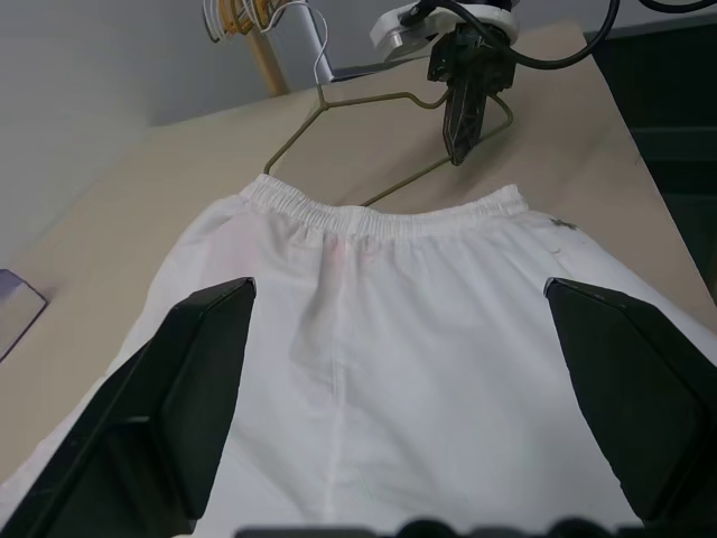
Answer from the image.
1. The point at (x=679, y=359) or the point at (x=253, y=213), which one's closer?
the point at (x=679, y=359)
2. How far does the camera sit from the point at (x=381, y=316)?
30.7 cm
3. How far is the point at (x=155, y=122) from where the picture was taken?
87.0 cm
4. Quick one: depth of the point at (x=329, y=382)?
27.5 cm
